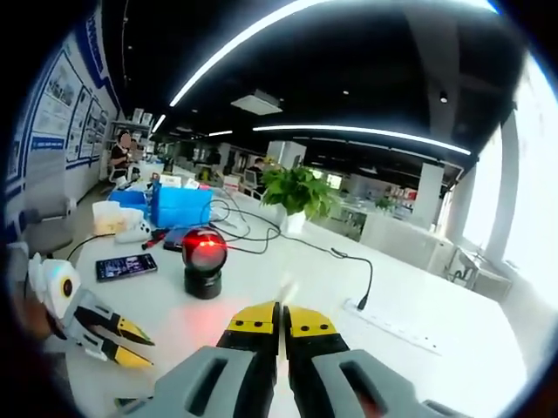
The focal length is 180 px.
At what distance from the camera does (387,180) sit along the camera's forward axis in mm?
4673

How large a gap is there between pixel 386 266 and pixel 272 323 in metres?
0.773

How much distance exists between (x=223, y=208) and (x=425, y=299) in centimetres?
106.4

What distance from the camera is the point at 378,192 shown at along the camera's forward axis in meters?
4.842

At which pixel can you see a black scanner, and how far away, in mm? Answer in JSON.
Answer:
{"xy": [205, 257], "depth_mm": 307}

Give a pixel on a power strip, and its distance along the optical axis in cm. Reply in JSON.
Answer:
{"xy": [392, 326], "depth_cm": 32.3}

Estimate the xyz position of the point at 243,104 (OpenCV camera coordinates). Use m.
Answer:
(-1.050, -2.519, 3.602)

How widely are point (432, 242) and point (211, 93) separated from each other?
15.764ft

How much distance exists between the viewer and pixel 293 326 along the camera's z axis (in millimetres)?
80

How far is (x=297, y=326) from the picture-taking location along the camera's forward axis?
79 mm

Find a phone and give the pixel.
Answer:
(126,266)

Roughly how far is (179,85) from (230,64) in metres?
1.715

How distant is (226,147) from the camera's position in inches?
208.23

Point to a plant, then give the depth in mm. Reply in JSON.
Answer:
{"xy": [296, 192], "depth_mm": 786}

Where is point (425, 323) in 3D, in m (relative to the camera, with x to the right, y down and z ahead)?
(0.362, 0.291, 0.328)

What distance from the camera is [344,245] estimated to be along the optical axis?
2.867ft

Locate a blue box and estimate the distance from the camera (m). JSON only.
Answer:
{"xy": [181, 207], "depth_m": 0.579}

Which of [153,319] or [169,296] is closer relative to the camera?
[153,319]

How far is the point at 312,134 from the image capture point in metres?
4.853

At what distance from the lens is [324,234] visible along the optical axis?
982mm

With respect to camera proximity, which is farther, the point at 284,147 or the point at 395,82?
the point at 284,147
